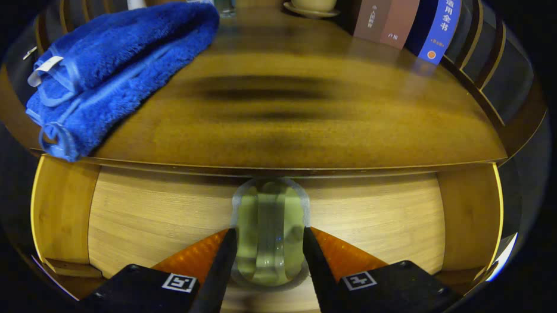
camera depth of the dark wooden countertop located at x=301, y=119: 10.3cm
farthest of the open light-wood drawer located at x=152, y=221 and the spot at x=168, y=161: the open light-wood drawer located at x=152, y=221
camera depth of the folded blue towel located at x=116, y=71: 7.8cm
